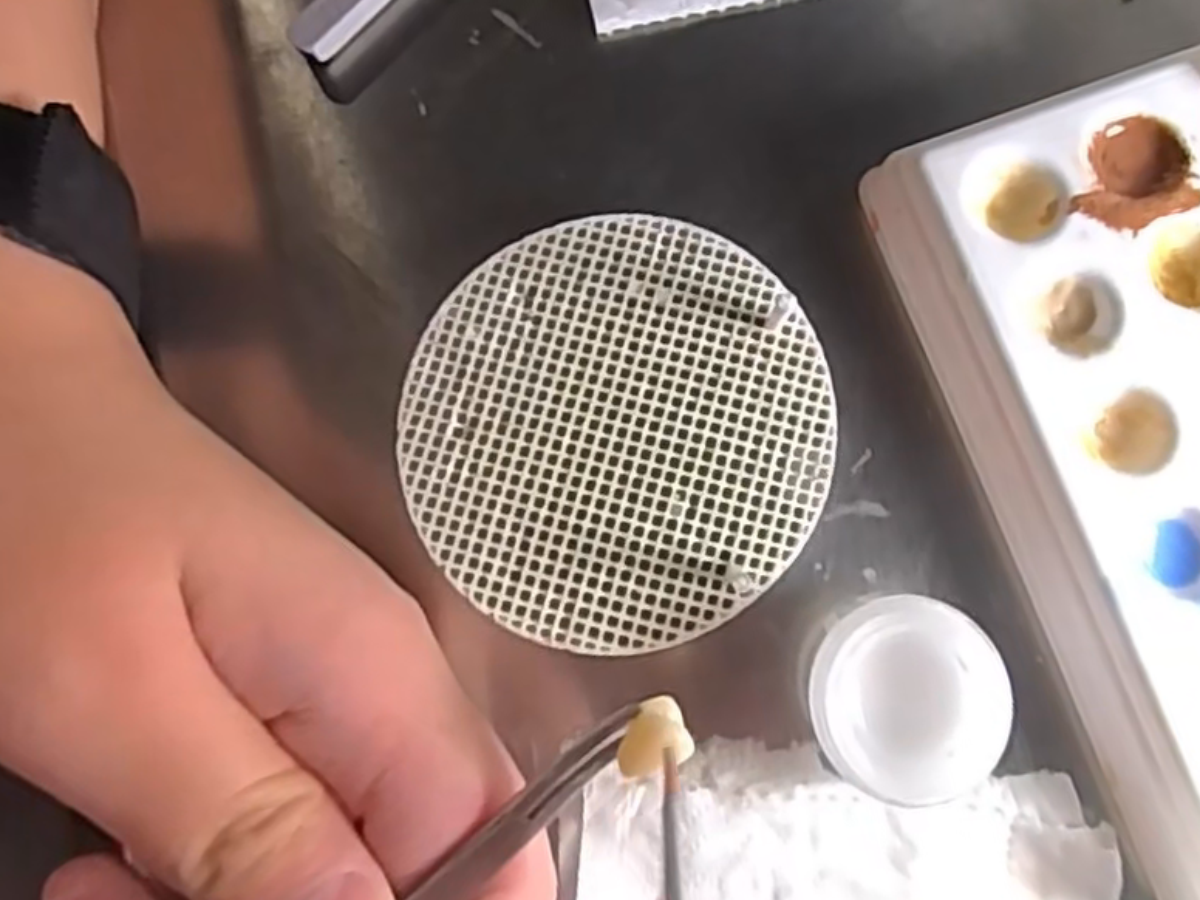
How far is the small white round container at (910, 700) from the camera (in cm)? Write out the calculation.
Edges: (909, 594), (909, 808)
Actual span ≈ 3.6 cm
Span in the image = 808 - 594 = 214 px
Focal length ≈ 960 px
Distance = focal length · actual span / span in the image = 960 · 3.6 / 214 = 16.1 cm
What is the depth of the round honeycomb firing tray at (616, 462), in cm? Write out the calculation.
Edges: (394, 447), (838, 447)
Actual span ≈ 8.2 cm
Span in the image = 838 - 394 = 444 px
Distance = focal length · actual span / span in the image = 960 · 8.2 / 444 = 17.7 cm
